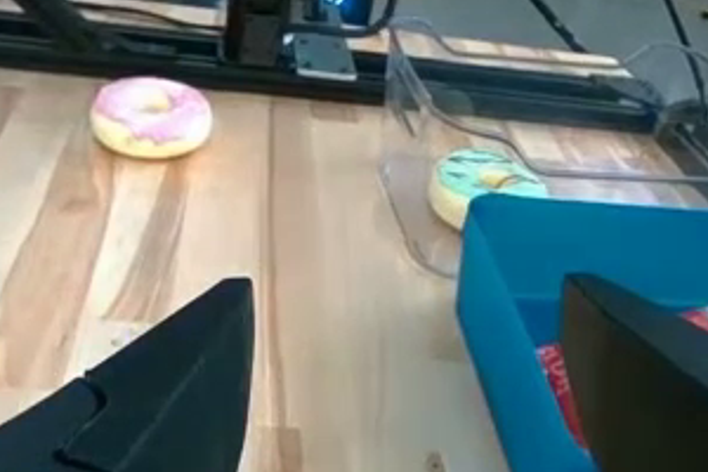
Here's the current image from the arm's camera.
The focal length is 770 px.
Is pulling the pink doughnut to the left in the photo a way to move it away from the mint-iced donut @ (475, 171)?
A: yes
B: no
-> A
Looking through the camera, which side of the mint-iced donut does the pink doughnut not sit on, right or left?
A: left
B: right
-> B
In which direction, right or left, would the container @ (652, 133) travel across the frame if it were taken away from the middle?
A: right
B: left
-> A
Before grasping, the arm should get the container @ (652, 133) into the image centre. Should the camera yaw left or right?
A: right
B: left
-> A
